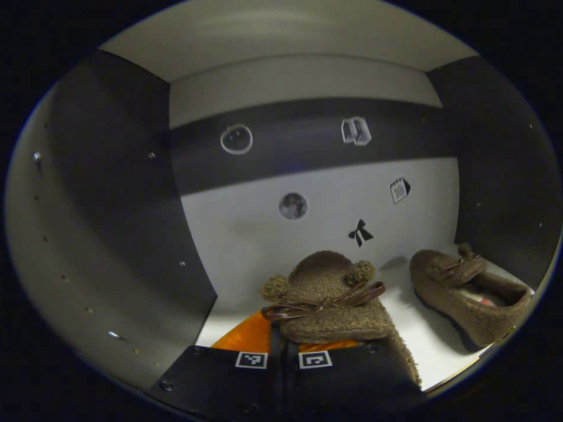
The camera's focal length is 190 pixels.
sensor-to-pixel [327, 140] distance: 228 mm
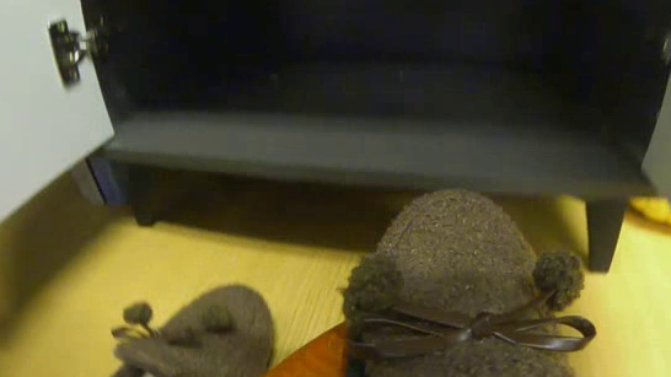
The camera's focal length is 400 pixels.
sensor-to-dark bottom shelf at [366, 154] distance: 272 mm
